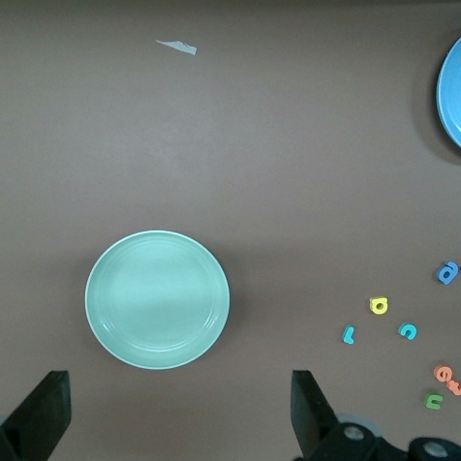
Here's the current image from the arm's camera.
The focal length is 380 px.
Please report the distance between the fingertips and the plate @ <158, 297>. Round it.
38 centimetres
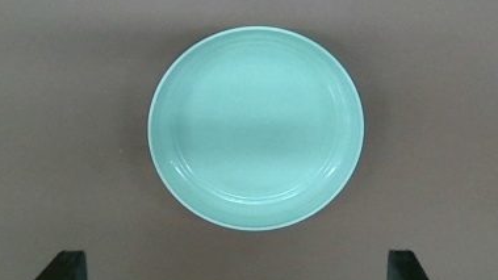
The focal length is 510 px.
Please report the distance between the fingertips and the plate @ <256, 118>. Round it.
32 centimetres
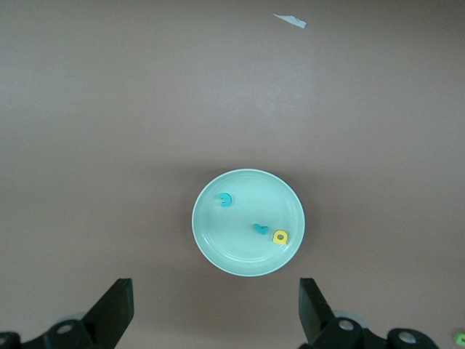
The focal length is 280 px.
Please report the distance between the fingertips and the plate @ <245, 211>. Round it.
35 centimetres
